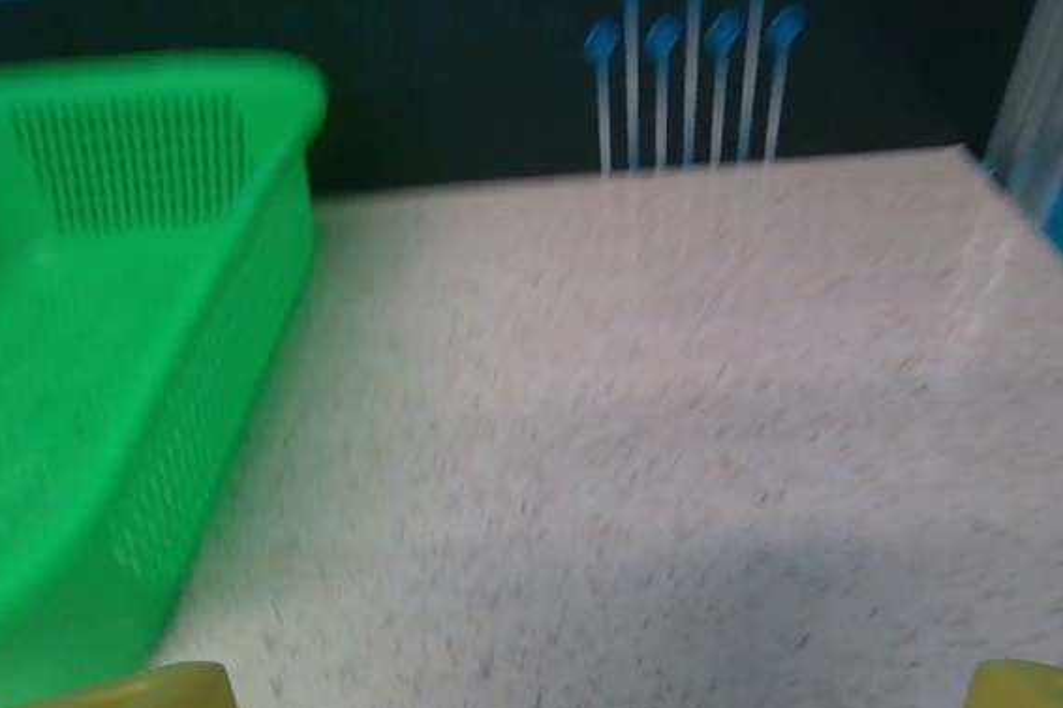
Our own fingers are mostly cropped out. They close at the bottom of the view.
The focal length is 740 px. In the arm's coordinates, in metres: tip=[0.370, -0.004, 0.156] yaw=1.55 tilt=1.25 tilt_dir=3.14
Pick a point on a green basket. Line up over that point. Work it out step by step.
Green basket: at (98, 346)
Where the gripper would land: below the picture
Offset right in the picture: about -0.272 m
Offset up in the picture: about 0.265 m
Picture right, in the arm's axes = (cos(yaw), sin(yaw)) = (cos(1.55), sin(1.55)) = (0.021, 1.000)
Picture up, in the arm's axes = (-sin(yaw), cos(yaw)) = (-1.000, 0.021)
Move = offset right * picture right + offset up * picture up = -0.272 * (0.021, 1.000) + 0.265 * (-1.000, 0.021) = (-0.271, -0.266) m
New position = tip + move = (0.370, -0.004) + (-0.271, -0.266) = (0.099, -0.270) m
Length of the move = sqrt((-0.271)^2 + (-0.266)^2) = 0.380 m
Lined up to begin with (within 0.02 m)? 0.380 >= 0.02, so no
